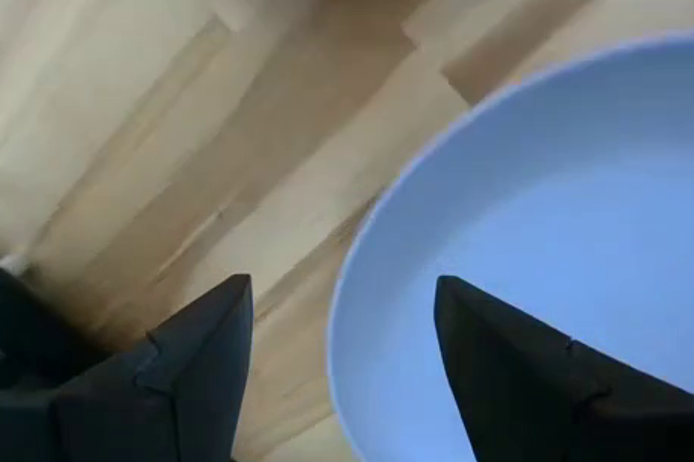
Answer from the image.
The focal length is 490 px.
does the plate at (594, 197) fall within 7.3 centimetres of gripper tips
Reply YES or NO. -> NO
